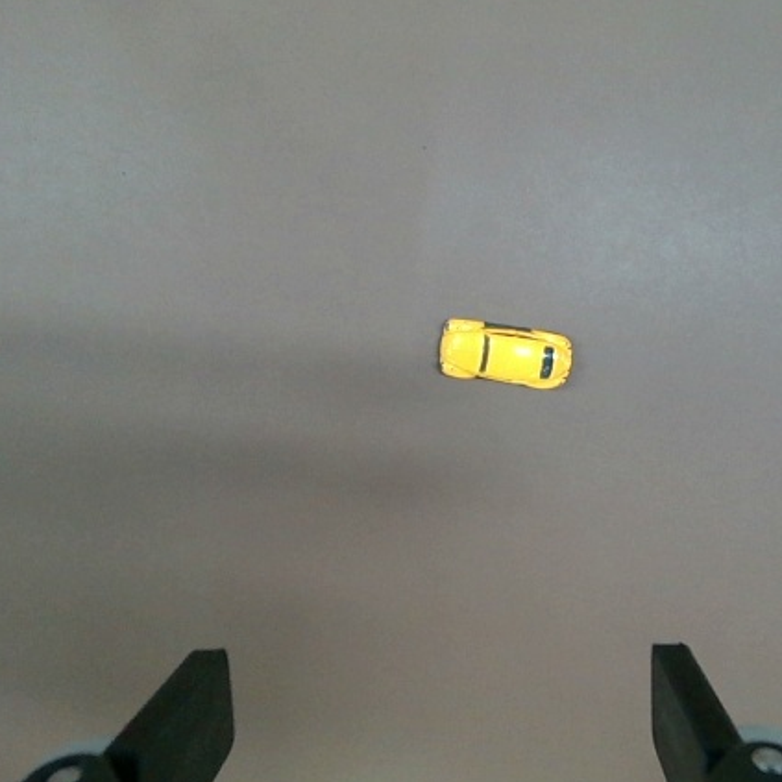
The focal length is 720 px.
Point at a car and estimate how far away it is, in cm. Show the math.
Location: (503, 350)
Edges: (438, 345), (572, 363)
Size in the image = √((572 − 438)² + (363 − 345)²) = 135 px
Actual size ≈ 10.6 cm
Depth = focal length × actual size ÷ size in the image = 720 × 10.6 ÷ 135 = 56.5 cm
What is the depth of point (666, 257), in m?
0.57
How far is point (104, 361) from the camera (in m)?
0.60
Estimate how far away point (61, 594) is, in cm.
63.7
